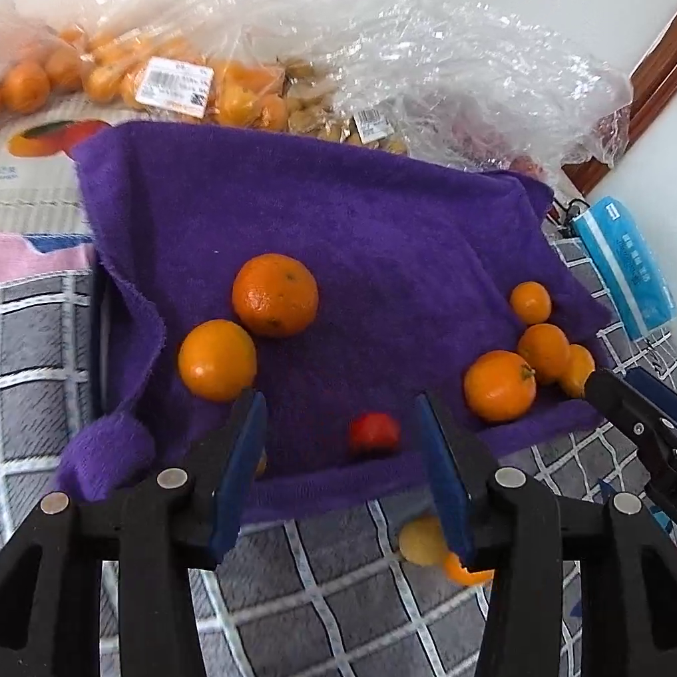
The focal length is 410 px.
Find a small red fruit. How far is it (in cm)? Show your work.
Position in the image: (374, 433)
Edge pixels: (348, 434), (401, 431)
Span in the image = √((401 − 348)² + (434 − 431)²) = 53 px
Real span ≈ 2.4 cm
Depth = focal length × real span / span in the image = 410 × 2.4 / 53 = 18.6 cm
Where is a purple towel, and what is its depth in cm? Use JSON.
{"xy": [347, 233], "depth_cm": 26.6}
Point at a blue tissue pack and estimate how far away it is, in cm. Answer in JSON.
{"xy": [624, 259], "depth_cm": 35.9}
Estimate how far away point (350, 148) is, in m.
0.270
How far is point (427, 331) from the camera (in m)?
0.246
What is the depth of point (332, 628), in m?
0.135
